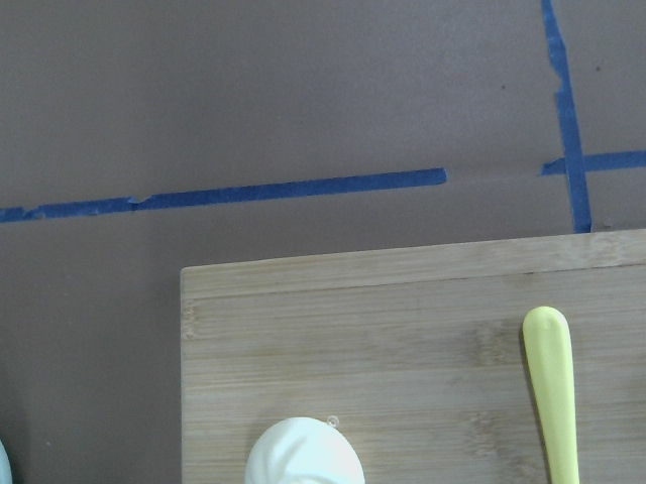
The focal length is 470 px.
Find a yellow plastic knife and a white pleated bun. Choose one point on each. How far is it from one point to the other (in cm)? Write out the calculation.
Yellow plastic knife: pixel (550, 392), depth ≈ 23.0 cm
White pleated bun: pixel (303, 455), depth ≈ 22.0 cm
Gap across the image ≈ 12.4 cm
Depth gap = 23.0 − 22.0 = 1.0 cm
Distance = √(gap across the image² + depth gap²) = √(12.4² + 1.0²) = 12.4 cm
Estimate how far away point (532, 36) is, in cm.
28.5
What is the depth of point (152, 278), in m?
0.29
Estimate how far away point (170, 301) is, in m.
0.29
